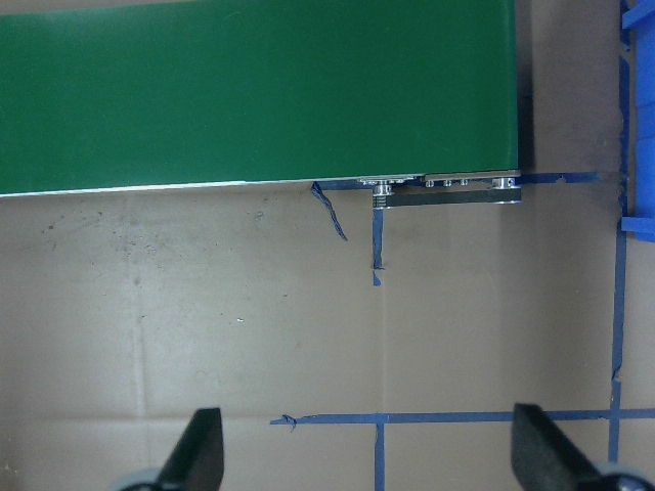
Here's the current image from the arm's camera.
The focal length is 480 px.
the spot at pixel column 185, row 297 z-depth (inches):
19
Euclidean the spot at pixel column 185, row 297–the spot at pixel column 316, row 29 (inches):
11
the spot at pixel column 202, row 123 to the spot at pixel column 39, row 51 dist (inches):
6
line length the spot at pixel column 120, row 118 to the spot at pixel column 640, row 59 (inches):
19
